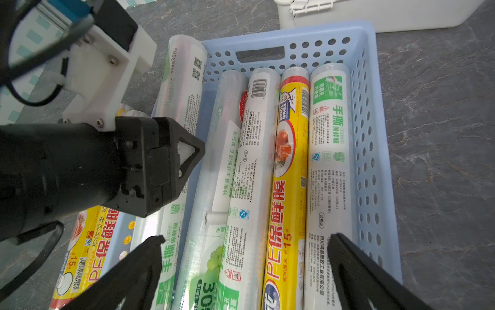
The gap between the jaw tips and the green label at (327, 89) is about 19.5 centimeters.
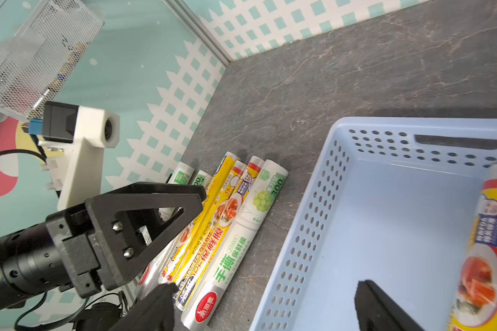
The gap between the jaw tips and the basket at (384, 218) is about 25.3 centimeters.
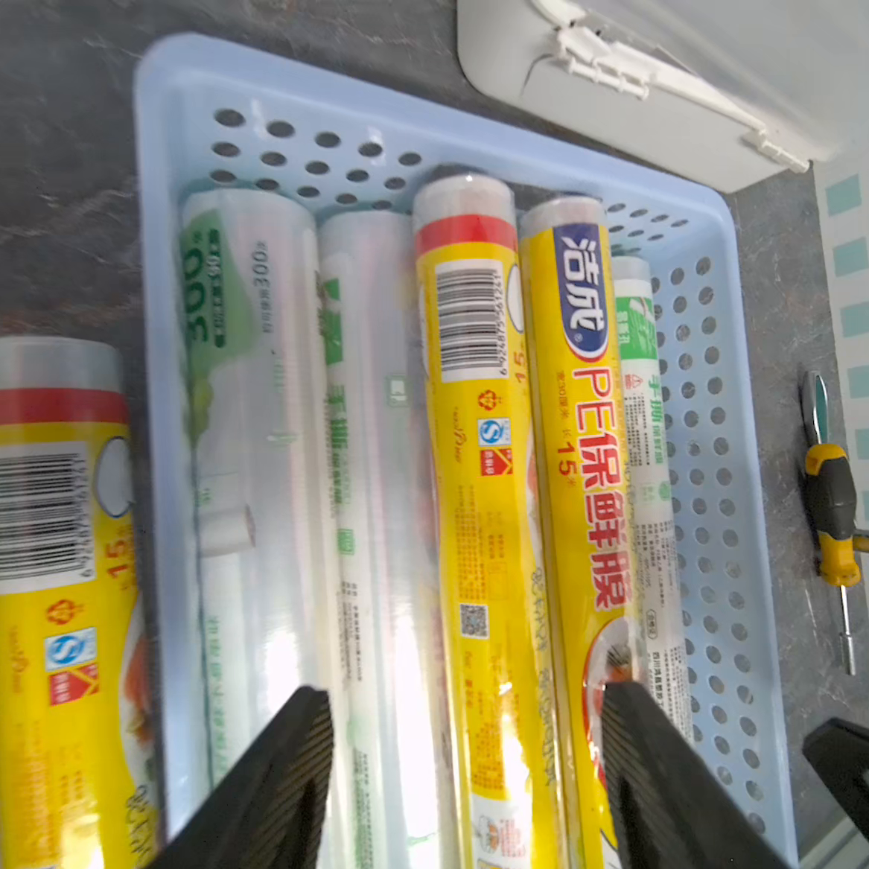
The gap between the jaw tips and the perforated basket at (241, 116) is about 16.1 centimeters.
